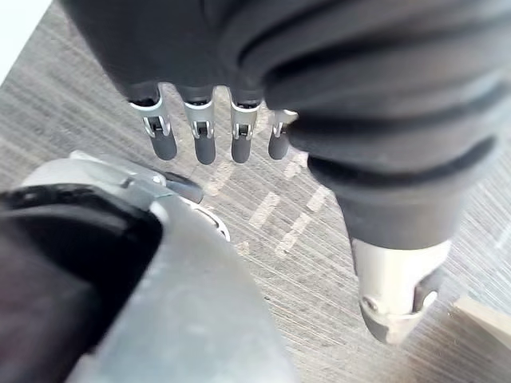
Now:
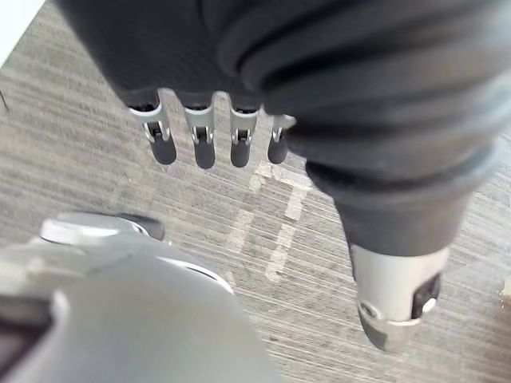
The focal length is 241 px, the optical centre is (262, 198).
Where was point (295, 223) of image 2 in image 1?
[313, 214]
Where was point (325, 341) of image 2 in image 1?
[304, 307]
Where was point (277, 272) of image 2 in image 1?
[284, 251]
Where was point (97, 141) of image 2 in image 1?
hidden
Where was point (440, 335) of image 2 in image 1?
hidden
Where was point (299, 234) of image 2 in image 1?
[312, 224]
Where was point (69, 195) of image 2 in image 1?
[123, 144]
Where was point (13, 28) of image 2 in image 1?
out of view
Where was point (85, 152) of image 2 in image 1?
hidden
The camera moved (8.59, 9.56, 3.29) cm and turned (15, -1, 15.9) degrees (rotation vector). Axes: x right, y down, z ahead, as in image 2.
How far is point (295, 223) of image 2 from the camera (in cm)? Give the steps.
Match in image 1: (313, 214)
Lens distortion: small
Corrected for the turn = (313, 214) rotated by (-15, 1, -15.9) degrees = (331, 263)
Parallax in y = 263 - 223 = 40 px
Pixels from centre = 263 - 198 = 65 px
Depth = (focal length × move down - pixels from centre × move ahead) / parallax = (241 × 9.56 - 65 × 3.29) / 40 = (2303.96 - 213.85) / 40 = 2090.11 / 40 = 52.3 cm
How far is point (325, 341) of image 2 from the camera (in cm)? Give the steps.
Match in image 1: (304, 307)
Lens distortion: small
Corrected for the turn = (304, 307) rotated by (-15, 1, -15.9) degrees = (359, 375)
Parallax in x = 359 - 325 = 34 px
Pixels from centre = 359 - 262 = 97 px
Depth = (focal length × move right - pixels from centre × move ahead) / parallax = (241 × 8.59 - 97 × 3.29) / 34 = (2070.19 - 319.13) / 34 = 1751.06 / 34 = 51.5 cm
